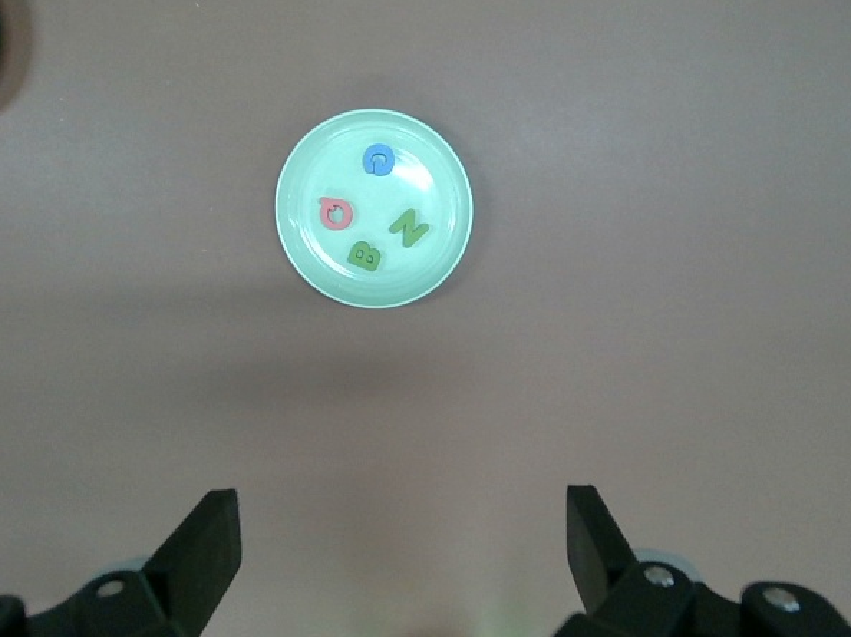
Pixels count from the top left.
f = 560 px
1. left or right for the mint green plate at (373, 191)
left
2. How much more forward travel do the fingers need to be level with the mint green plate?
roughly 16.8 inches
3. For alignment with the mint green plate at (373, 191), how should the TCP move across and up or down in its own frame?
left by 2.1 inches, then up by 4.6 inches
